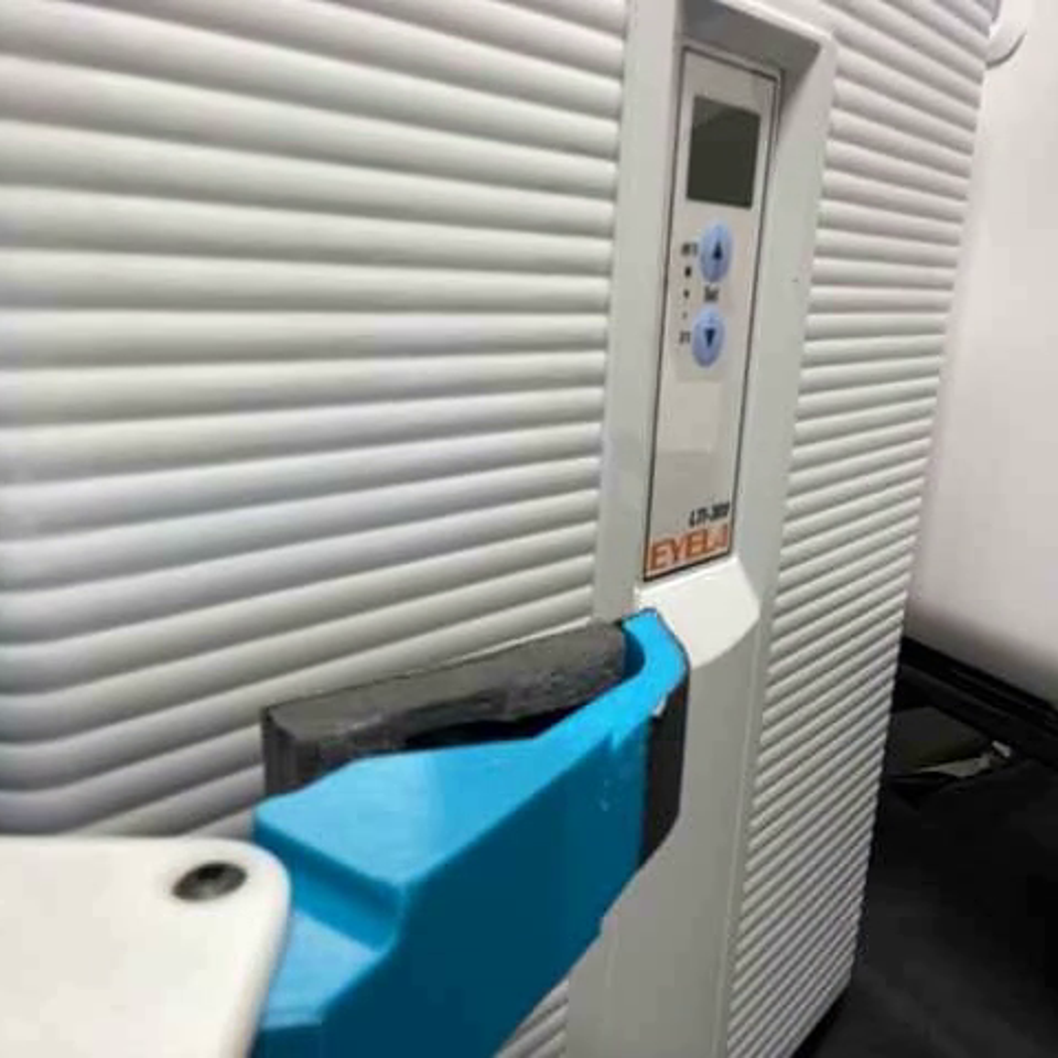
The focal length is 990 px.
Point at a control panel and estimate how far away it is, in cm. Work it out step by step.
Location: (713, 331)
Endpoints: (687, 564), (731, 63)
Size in the image = sqrt((731 - 687)**2 + (564 - 63)**2) = 503 px
Physical size ~ 11.4 cm
Depth = focal length * physical size / size in the image = 990 * 11.4 / 503 = 22.4 cm
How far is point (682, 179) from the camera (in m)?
0.213
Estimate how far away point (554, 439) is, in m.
0.199
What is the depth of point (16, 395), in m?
0.132
